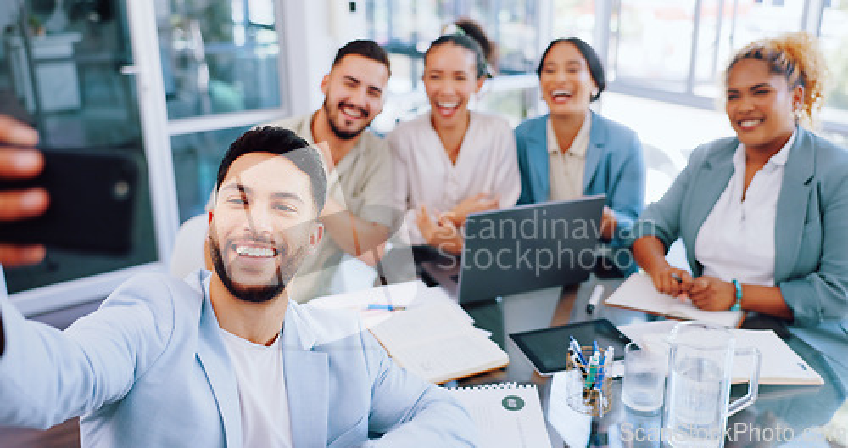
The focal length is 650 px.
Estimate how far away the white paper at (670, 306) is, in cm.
141.0
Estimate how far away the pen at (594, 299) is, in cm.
142.4
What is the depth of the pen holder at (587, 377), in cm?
104.1
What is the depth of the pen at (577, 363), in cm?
107.2
